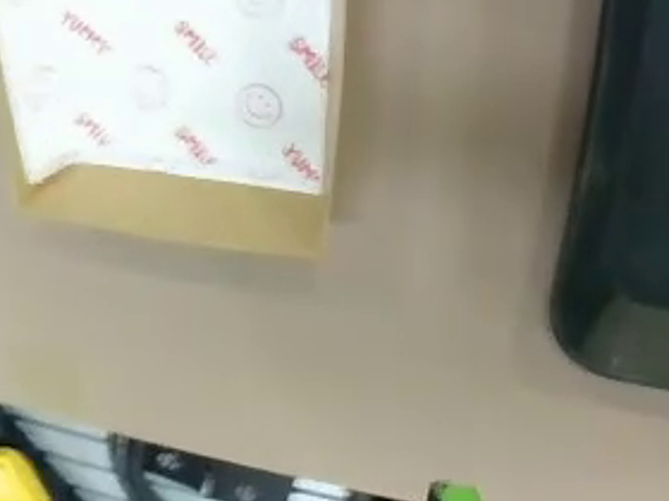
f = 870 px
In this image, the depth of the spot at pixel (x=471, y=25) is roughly 291mm.
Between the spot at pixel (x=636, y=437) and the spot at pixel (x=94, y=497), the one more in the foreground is the spot at pixel (x=636, y=437).
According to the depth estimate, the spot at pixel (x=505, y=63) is 294mm from the camera.
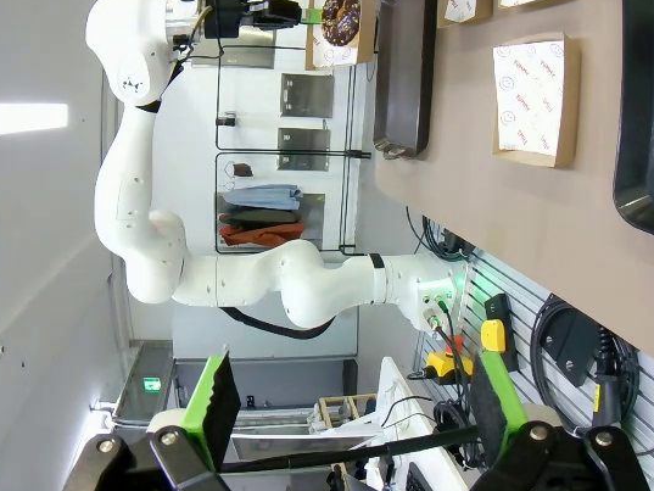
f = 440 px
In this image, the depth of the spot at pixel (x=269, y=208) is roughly 4288mm.
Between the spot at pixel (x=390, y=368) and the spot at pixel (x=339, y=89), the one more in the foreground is the spot at pixel (x=390, y=368).
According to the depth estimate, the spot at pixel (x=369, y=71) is 4247mm from the camera.
